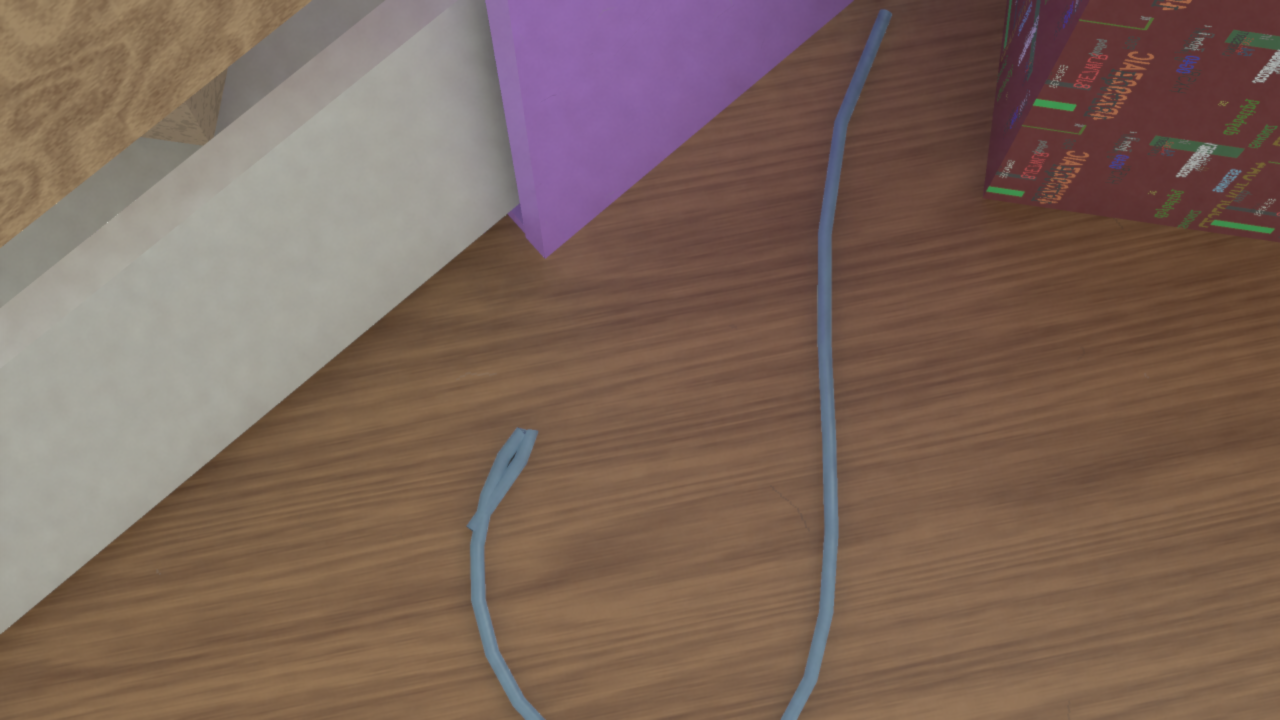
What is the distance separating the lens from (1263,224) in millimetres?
469

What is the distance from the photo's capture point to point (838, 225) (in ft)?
1.578

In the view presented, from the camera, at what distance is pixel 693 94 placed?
1.502ft

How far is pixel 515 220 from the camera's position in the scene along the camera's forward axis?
1.570 feet

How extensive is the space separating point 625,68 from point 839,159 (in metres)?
0.090

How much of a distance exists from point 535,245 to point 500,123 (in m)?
0.061

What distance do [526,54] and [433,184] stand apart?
0.067 metres

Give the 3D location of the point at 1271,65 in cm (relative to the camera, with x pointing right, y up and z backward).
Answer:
(11.6, 5.4, -38.4)

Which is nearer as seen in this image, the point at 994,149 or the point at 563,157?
the point at 563,157

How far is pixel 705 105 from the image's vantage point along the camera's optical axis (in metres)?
0.473

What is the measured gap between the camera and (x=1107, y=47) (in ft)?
1.273

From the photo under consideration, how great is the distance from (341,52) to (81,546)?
0.484 feet

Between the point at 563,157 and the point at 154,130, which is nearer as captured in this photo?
the point at 563,157

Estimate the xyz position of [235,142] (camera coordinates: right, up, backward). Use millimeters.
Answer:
(-67, 36, -347)

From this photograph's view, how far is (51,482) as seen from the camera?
398 millimetres

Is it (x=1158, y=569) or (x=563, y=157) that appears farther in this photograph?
(x=1158, y=569)

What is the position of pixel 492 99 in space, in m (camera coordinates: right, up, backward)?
(-0.029, 0.050, -0.405)

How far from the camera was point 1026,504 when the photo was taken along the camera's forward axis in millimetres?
466

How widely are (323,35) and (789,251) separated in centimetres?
11.8

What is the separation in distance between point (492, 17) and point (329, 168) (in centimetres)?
4.4

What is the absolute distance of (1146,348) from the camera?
47.5 cm
